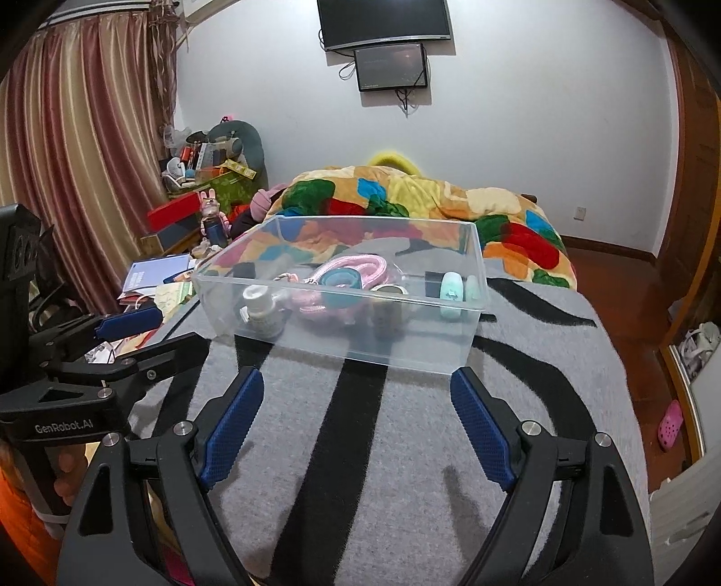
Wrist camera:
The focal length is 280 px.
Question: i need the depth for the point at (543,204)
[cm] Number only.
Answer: 142.0

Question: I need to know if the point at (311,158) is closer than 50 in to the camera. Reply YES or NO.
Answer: NO

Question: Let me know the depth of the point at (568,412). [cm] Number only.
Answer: 15.1

